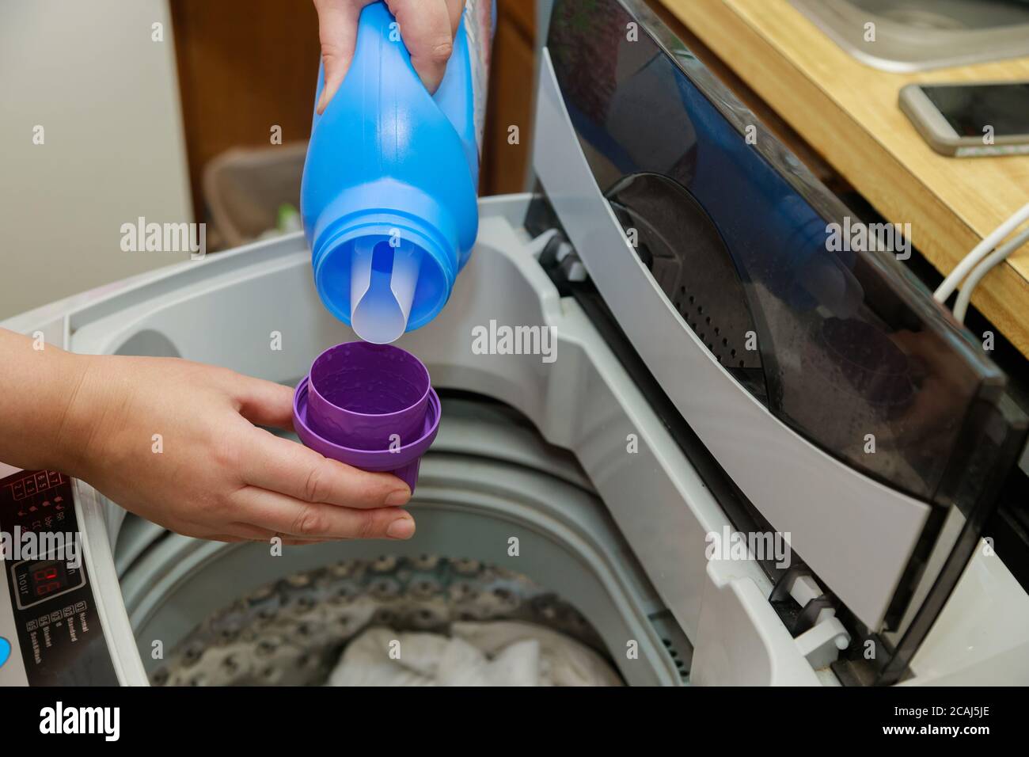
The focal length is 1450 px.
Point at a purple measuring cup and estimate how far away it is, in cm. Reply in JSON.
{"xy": [369, 408], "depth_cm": 84.9}
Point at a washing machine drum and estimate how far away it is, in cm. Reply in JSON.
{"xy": [415, 587], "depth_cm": 108.9}
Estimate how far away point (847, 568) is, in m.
0.738
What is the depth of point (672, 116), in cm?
82.0
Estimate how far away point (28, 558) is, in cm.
78.9
